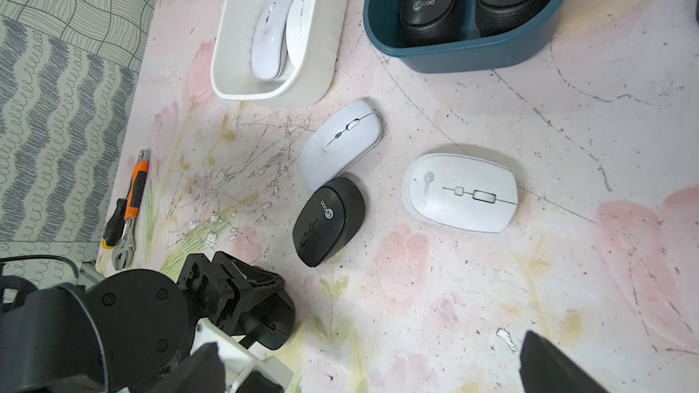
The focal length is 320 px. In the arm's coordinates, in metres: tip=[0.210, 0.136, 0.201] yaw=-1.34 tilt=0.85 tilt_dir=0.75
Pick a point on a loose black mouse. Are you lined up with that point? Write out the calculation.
Loose black mouse: at (329, 219)
Spot straight below the gripper: (485, 299)
Error right in the image ≈ -0.137 m
Error up in the image ≈ 0.065 m
Image right, in the arm's axes = (cos(yaw), sin(yaw)) = (cos(-1.34), sin(-1.34)) = (0.229, -0.973)
Image up, in the arm's axes = (-sin(yaw), cos(yaw)) = (0.973, 0.229)
Move = error right × image right + error up × image up = -0.137 × (0.229, -0.973) + 0.065 × (0.973, 0.229) = (0.032, 0.148) m
Target = tip + move = (0.210, 0.136) + (0.032, 0.148) = (0.242, 0.284) m
Length of the move = √(0.032² + 0.148²) = 0.151 m
Lined up (within 0.02 m)? 0.151 ≥ 0.02, so no
